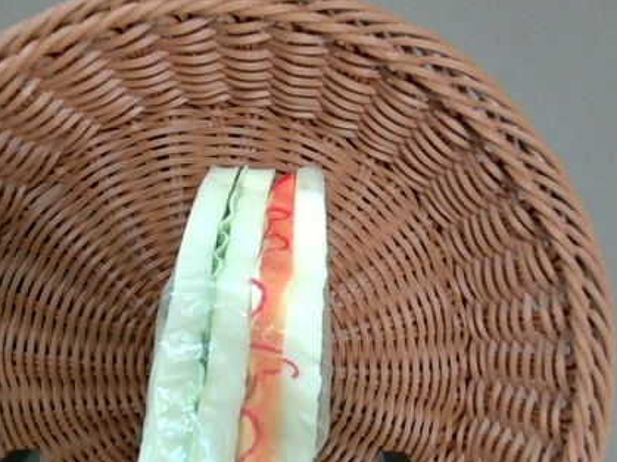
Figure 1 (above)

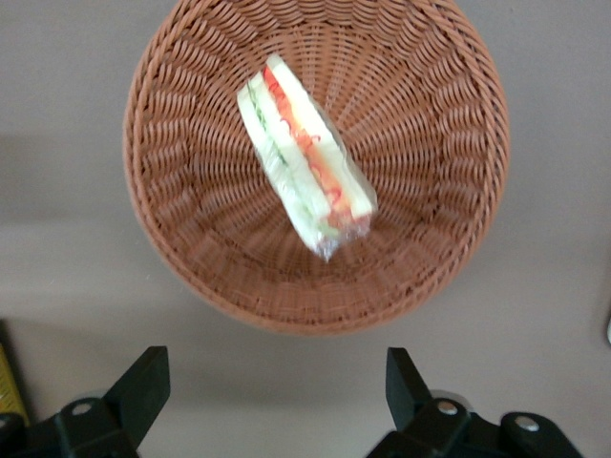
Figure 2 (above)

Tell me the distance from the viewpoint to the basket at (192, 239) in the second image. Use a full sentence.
The basket at (192, 239) in the second image appears at a camera distance of 330 millimetres.

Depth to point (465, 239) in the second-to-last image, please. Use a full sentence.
The camera is separated from point (465, 239) in the second-to-last image by 245 millimetres.

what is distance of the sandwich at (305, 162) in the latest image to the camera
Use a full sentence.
The sandwich at (305, 162) in the latest image lies at roughly 233 millimetres from the camera.

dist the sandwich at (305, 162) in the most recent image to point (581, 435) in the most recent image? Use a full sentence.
A straight line from the sandwich at (305, 162) in the most recent image to point (581, 435) in the most recent image would be 476 millimetres long.

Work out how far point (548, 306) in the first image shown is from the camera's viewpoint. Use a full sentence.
The distance from the camera to point (548, 306) in the first image shown comes out to 224 millimetres.

